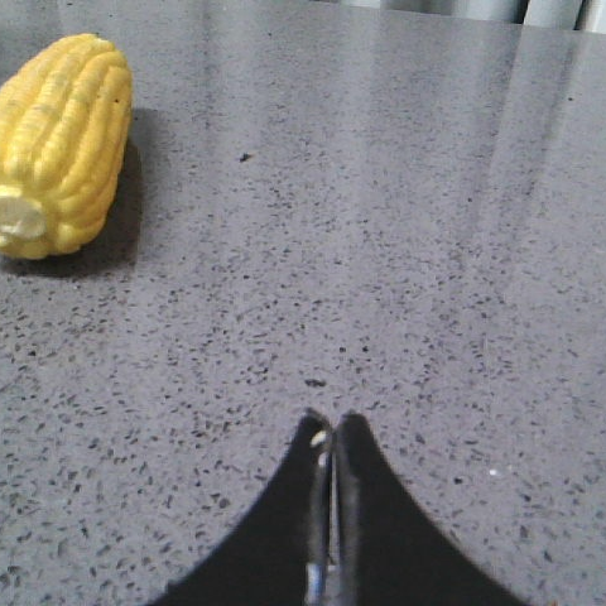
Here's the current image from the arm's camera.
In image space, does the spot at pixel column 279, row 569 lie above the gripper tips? no
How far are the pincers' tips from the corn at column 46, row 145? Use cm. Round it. 15
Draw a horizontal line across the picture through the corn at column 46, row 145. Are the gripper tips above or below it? below
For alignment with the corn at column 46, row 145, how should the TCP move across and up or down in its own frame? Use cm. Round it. left 9, then up 4
